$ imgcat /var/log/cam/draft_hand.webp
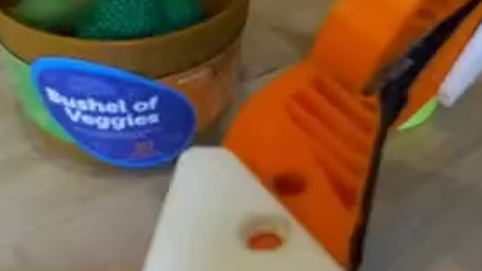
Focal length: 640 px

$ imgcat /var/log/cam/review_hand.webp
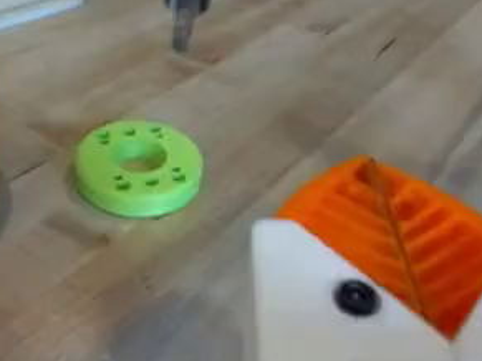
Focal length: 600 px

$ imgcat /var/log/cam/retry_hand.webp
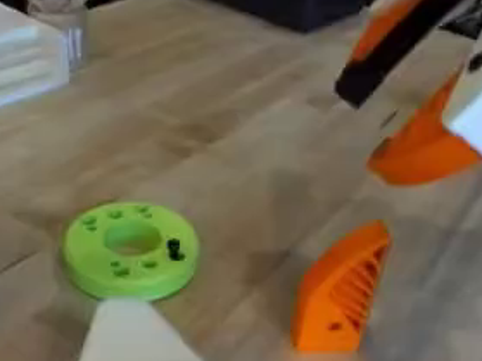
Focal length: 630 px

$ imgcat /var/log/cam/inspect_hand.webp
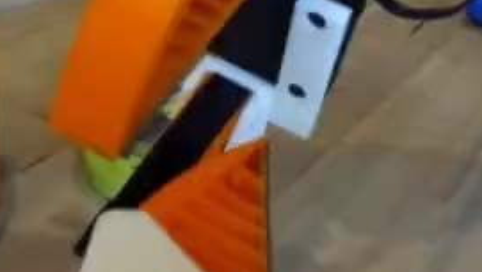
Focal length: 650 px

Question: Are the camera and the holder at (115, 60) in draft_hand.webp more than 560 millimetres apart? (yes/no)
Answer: no

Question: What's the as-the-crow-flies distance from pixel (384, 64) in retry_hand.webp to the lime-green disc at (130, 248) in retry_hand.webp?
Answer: 205 millimetres

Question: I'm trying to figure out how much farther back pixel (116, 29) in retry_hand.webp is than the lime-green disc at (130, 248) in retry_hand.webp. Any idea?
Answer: 365 millimetres

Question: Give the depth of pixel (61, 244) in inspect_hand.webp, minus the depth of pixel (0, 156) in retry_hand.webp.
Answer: -155 millimetres

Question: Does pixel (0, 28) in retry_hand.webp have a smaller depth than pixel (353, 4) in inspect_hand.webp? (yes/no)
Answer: no

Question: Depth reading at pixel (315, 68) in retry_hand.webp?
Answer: 763 millimetres

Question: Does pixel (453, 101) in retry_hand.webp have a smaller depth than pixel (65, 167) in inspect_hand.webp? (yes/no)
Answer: yes

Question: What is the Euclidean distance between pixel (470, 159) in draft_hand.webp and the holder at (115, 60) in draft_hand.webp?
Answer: 224 millimetres

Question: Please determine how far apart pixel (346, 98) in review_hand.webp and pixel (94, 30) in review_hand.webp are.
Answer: 259 millimetres

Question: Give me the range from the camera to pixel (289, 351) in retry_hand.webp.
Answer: 374 millimetres

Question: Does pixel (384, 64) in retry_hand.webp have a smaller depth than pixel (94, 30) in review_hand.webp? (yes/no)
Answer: yes

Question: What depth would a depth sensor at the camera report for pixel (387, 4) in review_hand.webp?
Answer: 753 millimetres

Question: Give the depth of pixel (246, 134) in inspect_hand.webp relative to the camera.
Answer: 259 millimetres

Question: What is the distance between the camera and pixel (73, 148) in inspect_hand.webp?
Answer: 442 millimetres

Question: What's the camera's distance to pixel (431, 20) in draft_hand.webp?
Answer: 165 millimetres

